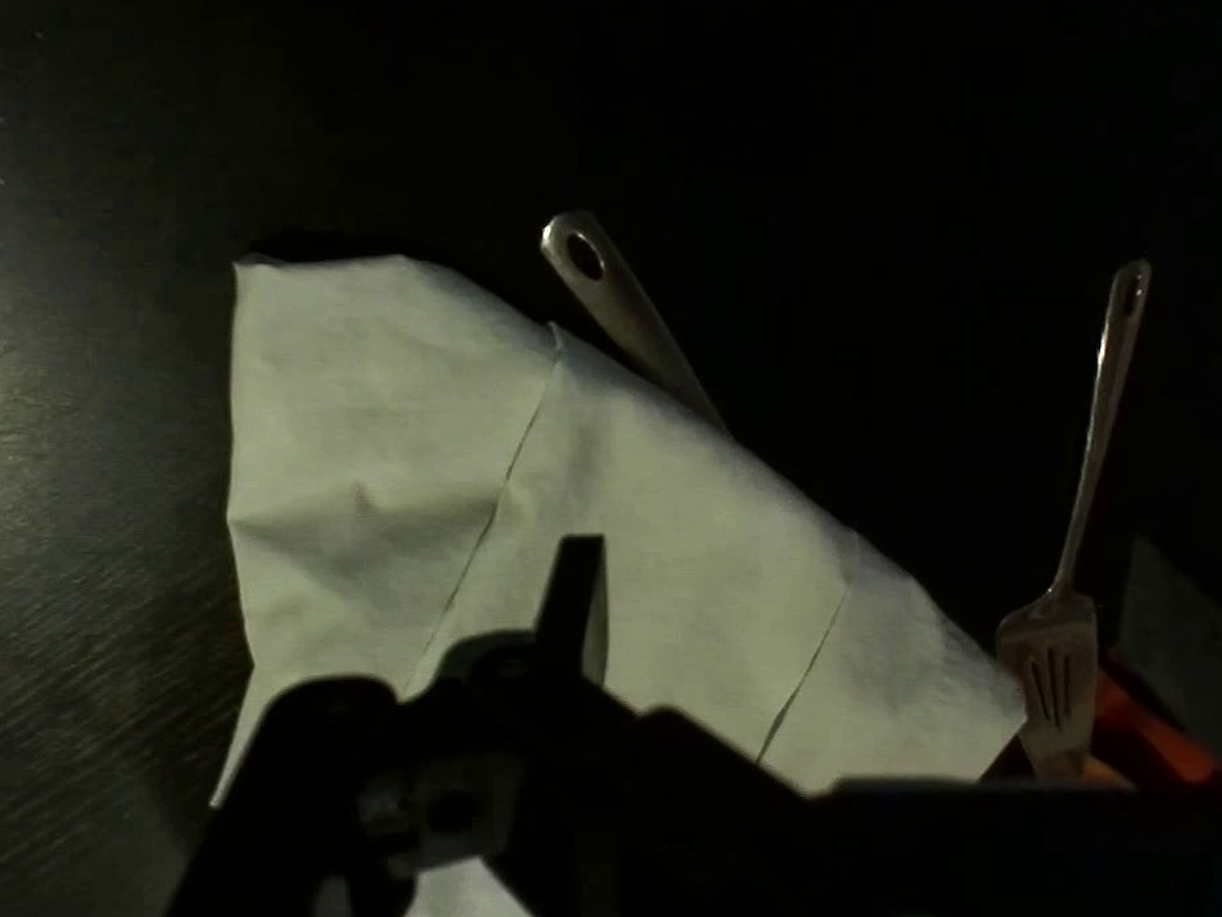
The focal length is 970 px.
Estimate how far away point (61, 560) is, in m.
0.288
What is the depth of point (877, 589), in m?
0.392
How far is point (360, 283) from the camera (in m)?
0.284
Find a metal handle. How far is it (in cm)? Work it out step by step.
Position in the image: (632, 312)
Edge pixels: (554, 216), (694, 412)
Span in pixels = √((694 − 554)² + (412 − 216)²) = 241 px
Real span ≈ 8.5 cm
Depth = focal length × real span ÷ span in pixels = 970 × 8.5 ÷ 241 = 34.2 cm
